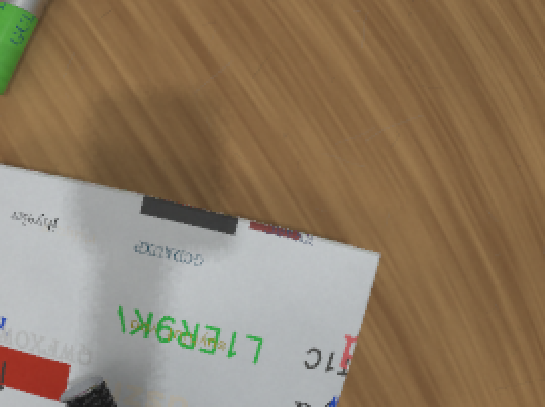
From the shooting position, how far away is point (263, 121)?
0.156 metres

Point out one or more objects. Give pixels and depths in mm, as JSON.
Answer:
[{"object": "box", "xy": [168, 341], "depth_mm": 119}, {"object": "battery", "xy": [17, 15], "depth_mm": 133}]

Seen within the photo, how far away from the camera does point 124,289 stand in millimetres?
118

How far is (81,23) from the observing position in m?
0.148

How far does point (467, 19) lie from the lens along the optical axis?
0.166 meters
